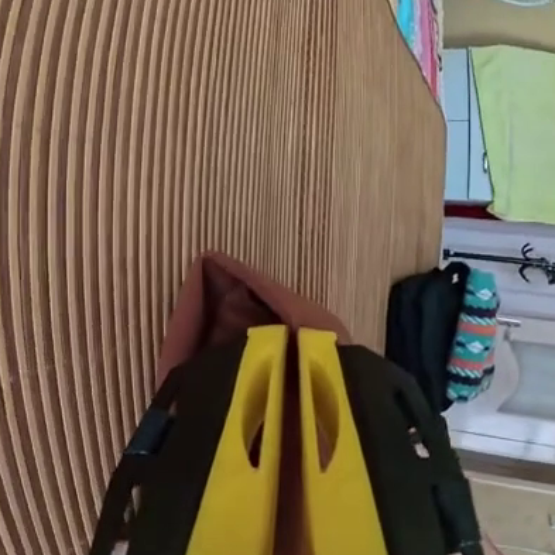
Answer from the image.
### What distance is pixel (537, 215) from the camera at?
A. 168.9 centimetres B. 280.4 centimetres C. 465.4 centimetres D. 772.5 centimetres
A

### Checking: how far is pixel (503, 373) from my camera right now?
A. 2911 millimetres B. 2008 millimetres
B

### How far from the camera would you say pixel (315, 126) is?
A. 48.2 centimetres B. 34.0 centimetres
B

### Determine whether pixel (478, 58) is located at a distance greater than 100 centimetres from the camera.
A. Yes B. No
A

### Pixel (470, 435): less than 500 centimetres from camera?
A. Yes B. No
A

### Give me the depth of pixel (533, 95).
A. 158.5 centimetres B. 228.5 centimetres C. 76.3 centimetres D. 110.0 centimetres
A

